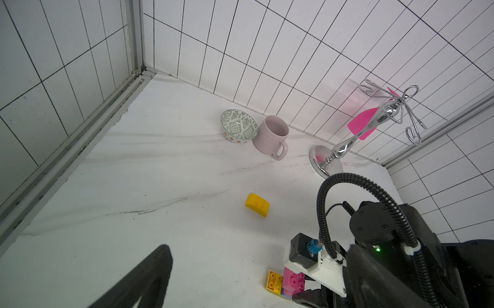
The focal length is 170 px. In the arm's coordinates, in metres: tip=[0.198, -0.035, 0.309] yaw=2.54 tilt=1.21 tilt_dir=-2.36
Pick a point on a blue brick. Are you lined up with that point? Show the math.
Blue brick: pixel (287, 296)
Where the gripper would land if lowered vertically: (181, 292)
Offset right in the picture ≈ 0.185 m
Offset up in the picture ≈ -0.004 m
Picture right, in the arm's axes = (cos(yaw), sin(yaw)) = (cos(2.54), sin(2.54)) = (-0.824, 0.566)
Picture up, in the arm's axes = (-sin(yaw), cos(yaw)) = (-0.566, -0.824)
Move = offset right * picture right + offset up * picture up = 0.185 * (-0.824, 0.566) + (-0.004) * (-0.566, -0.824) = (-0.150, 0.108) m
New position = tip + move = (0.198, -0.035) + (-0.150, 0.108) = (0.048, 0.073) m
Length of the move = sqrt((-0.150)^2 + 0.108^2) = 0.185 m
Lined up (within 0.02 m)? 0.185 >= 0.02, so no
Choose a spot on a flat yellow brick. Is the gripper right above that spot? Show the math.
Flat yellow brick: pixel (274, 282)
Where the gripper would land if lowered vertically: (181, 292)
Offset right in the picture ≈ 0.174 m
Offset up in the picture ≈ 0.017 m
Picture right, in the arm's axes = (cos(yaw), sin(yaw)) = (cos(2.54), sin(2.54)) = (-0.824, 0.566)
Picture up, in the arm's axes = (-sin(yaw), cos(yaw)) = (-0.566, -0.824)
Move = offset right * picture right + offset up * picture up = 0.174 * (-0.824, 0.566) + 0.017 * (-0.566, -0.824) = (-0.153, 0.084) m
New position = tip + move = (0.198, -0.035) + (-0.153, 0.084) = (0.045, 0.049) m
Length of the move = sqrt((-0.153)^2 + 0.084^2) = 0.175 m
Lined up (within 0.02 m)? 0.175 >= 0.02, so no
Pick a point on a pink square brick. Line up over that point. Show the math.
Pink square brick: pixel (294, 282)
Where the gripper would land if lowered vertically: (181, 292)
Offset right in the picture ≈ 0.171 m
Offset up in the picture ≈ 0.012 m
Picture right, in the arm's axes = (cos(yaw), sin(yaw)) = (cos(2.54), sin(2.54)) = (-0.824, 0.566)
Picture up, in the arm's axes = (-sin(yaw), cos(yaw)) = (-0.566, -0.824)
Move = offset right * picture right + offset up * picture up = 0.171 * (-0.824, 0.566) + 0.012 * (-0.566, -0.824) = (-0.148, 0.087) m
New position = tip + move = (0.198, -0.035) + (-0.148, 0.087) = (0.050, 0.052) m
Length of the move = sqrt((-0.148)^2 + 0.087^2) = 0.172 m
Lined up to begin with (within 0.02 m)? 0.172 >= 0.02, so no
